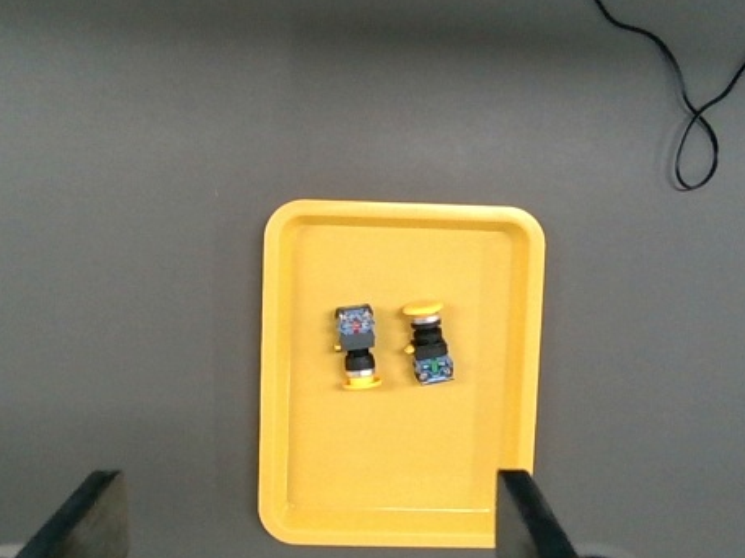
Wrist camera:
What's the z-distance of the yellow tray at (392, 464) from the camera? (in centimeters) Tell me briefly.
The range from the camera to the yellow tray at (392, 464) is 63.9 cm.
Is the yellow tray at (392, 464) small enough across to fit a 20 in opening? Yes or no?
yes
